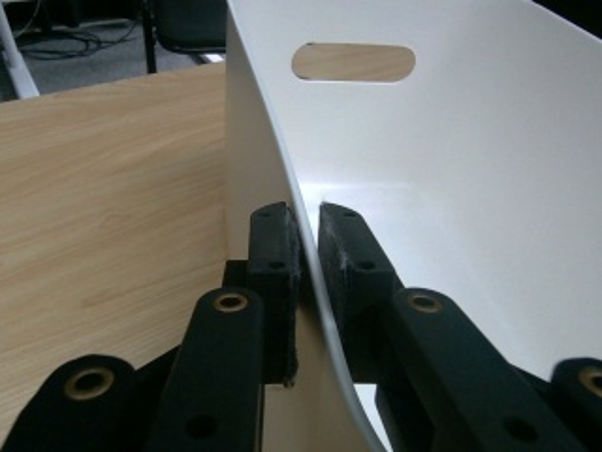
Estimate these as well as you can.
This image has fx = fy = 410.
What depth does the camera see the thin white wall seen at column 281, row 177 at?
It's 0.118 meters away.
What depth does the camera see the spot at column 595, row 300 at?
It's 0.223 meters away.
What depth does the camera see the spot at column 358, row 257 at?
It's 0.081 meters away.
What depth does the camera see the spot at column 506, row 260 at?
It's 0.268 meters away.
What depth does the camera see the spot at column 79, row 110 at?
It's 0.357 meters away.
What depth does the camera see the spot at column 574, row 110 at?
It's 0.235 meters away.
